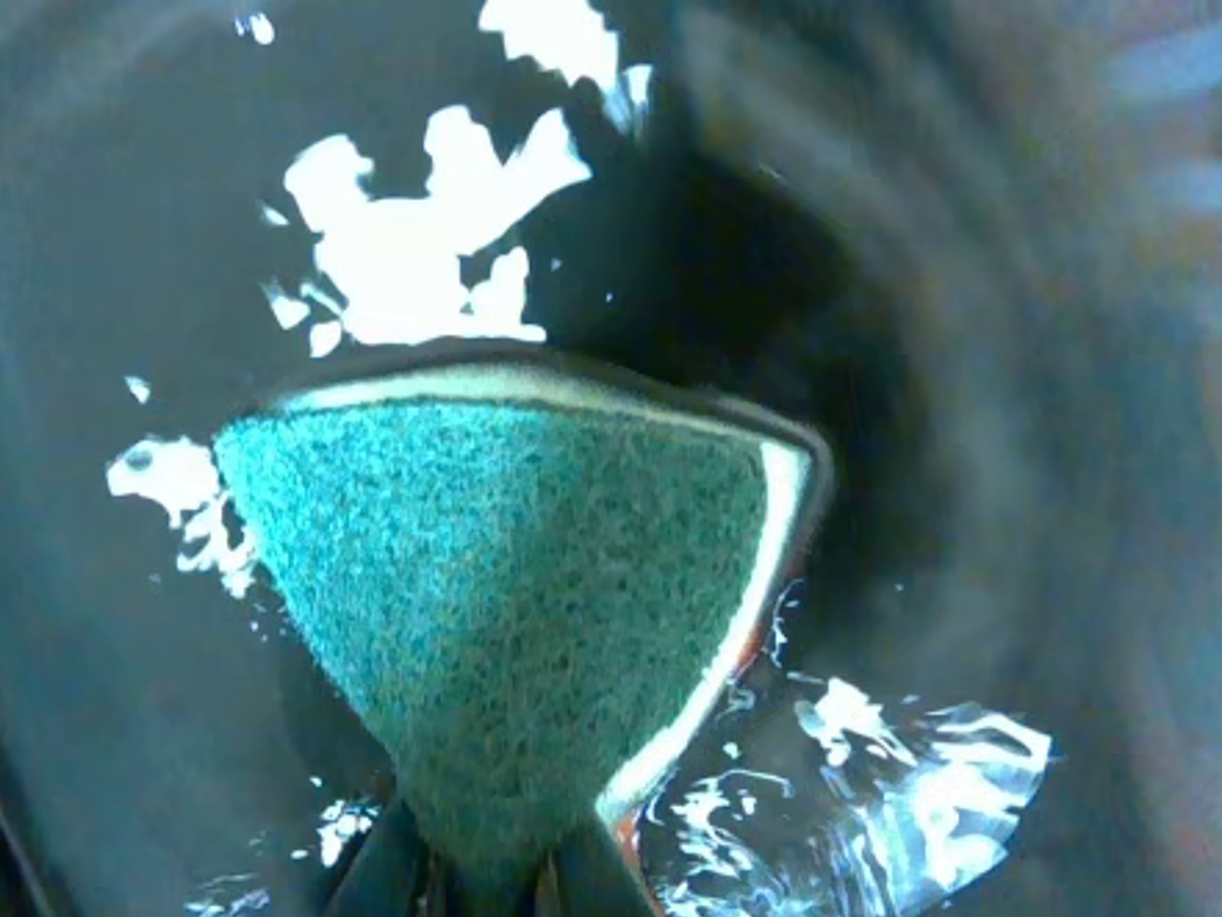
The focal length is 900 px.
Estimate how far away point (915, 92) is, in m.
0.08
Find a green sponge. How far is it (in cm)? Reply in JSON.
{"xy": [522, 527], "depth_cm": 7.2}
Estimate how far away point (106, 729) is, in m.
0.11
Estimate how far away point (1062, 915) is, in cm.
10.4
